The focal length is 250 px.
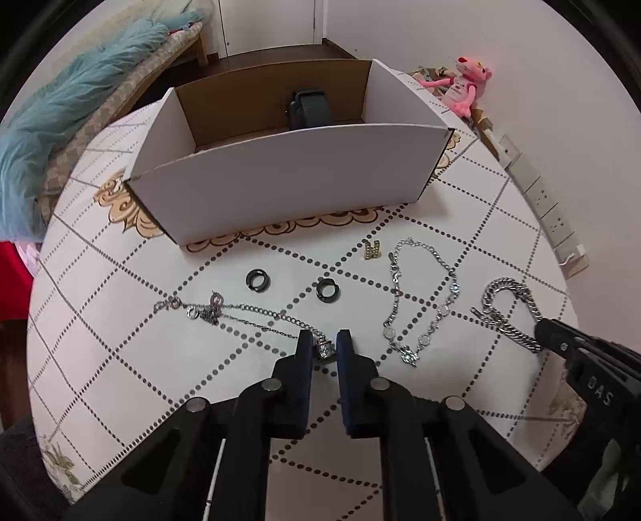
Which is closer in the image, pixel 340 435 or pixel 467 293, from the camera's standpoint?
pixel 340 435

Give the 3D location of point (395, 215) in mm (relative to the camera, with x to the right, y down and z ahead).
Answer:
(52, -41, 169)

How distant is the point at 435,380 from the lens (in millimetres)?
124

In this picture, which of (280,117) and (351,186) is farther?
(280,117)

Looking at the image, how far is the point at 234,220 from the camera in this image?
14.4cm

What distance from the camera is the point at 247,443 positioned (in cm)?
4.8

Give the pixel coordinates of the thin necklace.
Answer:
[211,312]

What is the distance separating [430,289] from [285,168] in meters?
0.11

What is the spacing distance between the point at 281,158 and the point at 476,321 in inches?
6.06

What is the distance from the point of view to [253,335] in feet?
0.43

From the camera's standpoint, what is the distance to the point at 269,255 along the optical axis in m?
0.15

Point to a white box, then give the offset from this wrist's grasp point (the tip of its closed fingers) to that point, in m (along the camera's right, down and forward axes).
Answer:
[289, 176], offset (-0.018, -0.086, -0.007)

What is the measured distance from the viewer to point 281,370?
8.5 centimetres

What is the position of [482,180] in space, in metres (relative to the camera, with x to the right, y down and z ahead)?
(0.159, -0.091, 0.194)

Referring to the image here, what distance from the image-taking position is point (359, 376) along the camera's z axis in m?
0.08

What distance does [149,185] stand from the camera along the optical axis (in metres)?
0.10

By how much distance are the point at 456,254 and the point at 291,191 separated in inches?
4.76

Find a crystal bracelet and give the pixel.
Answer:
(425, 297)

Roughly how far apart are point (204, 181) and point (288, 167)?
0.144ft

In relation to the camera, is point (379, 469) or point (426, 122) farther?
point (426, 122)
